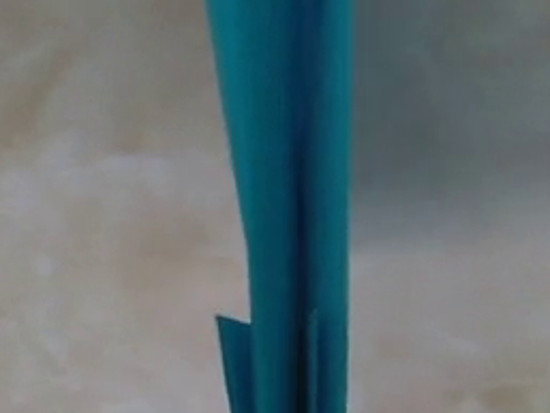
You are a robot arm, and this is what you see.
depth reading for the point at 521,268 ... 0.177 meters.
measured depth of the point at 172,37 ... 0.209 meters.
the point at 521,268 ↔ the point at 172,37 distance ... 0.099 meters.
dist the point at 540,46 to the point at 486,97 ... 0.015 meters.
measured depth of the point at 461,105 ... 0.181 meters.
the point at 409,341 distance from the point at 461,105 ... 0.053 meters.
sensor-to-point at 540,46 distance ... 0.174 meters.
